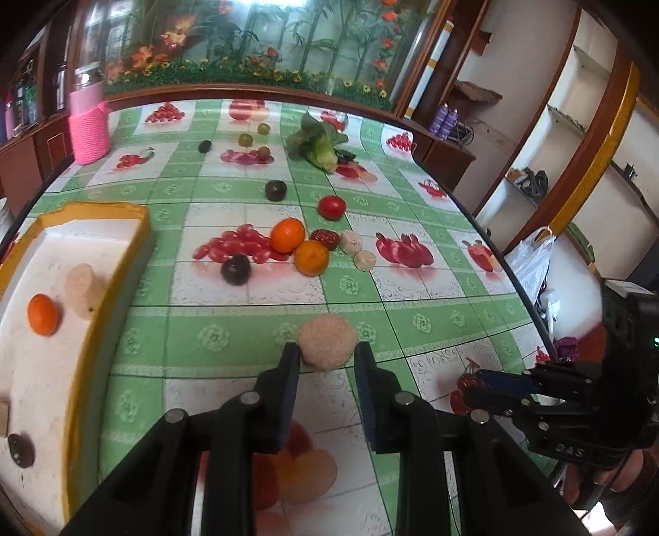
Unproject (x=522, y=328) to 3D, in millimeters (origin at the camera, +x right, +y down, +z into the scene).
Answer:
(293, 66, 290)

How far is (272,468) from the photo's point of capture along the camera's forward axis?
127 millimetres

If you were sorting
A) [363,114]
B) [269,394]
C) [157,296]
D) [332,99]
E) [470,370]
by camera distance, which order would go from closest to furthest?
[269,394], [157,296], [470,370], [332,99], [363,114]

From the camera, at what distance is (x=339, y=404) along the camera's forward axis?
6.60 inches

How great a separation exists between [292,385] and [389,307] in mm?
165

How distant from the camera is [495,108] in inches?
41.12

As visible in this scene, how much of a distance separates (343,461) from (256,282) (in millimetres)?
159

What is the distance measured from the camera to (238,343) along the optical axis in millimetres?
176

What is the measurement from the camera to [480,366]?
223mm

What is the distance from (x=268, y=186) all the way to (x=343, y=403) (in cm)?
24.5

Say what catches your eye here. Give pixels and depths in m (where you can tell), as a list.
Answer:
- dark plum (236, 269): 0.197 m
- red date (325, 236)
- pink knitted jar (89, 126)
- pale chunk (82, 285)
- yellow-rimmed white tray (103, 256)
- round beige fruit (328, 340): 0.121 m

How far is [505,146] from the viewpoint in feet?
3.53

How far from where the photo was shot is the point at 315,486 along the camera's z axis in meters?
0.13

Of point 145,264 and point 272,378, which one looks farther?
point 145,264

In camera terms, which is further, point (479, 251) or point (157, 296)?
point (479, 251)

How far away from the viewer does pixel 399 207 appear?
379mm

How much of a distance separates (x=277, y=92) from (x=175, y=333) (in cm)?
117.9

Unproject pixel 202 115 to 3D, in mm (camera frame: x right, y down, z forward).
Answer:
(-260, -358, 402)
